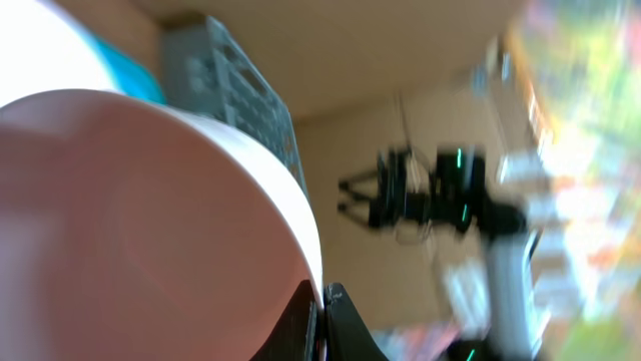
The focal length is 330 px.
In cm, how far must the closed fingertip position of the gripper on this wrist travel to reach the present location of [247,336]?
5.9

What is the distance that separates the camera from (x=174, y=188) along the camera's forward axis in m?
0.14

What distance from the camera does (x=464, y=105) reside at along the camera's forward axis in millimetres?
1110

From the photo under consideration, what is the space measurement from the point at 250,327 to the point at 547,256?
121.0 centimetres

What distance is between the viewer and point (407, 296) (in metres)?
1.15

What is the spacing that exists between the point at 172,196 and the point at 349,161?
104.1 cm

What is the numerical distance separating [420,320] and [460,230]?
77.8cm

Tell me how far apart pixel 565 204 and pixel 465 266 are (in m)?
0.38

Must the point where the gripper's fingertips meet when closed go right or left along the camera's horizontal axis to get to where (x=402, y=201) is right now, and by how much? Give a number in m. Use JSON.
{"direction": "right", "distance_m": 0.120}

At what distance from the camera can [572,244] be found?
1.04 metres

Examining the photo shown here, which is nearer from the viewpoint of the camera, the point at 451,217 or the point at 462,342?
the point at 451,217

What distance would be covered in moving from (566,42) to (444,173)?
95.3 cm

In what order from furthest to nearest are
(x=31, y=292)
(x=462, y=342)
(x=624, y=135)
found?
(x=624, y=135) → (x=462, y=342) → (x=31, y=292)

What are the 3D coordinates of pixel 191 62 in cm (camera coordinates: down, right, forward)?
(-19.4, -21.3, 53.0)

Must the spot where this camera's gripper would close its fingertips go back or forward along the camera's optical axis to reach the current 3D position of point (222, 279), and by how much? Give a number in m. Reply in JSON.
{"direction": "forward", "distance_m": 0.052}

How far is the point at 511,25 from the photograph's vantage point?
2.718ft

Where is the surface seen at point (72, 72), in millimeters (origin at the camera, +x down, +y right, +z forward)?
(-115, -263, 340)

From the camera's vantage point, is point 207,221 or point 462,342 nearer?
point 207,221

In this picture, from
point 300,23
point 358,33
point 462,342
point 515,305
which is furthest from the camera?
point 358,33

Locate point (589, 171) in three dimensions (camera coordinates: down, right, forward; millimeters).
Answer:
(-31, 868, 1045)

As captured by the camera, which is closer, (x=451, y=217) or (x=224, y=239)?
(x=224, y=239)

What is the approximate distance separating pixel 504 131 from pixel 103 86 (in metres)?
1.13

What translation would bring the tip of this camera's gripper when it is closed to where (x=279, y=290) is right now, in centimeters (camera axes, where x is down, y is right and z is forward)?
(1.2, -1.7, 4.1)

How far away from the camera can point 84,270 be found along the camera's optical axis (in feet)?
0.46

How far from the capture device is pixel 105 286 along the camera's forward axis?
0.14 m

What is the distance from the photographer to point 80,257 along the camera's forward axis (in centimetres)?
13.8

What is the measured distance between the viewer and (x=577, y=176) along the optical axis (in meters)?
1.05
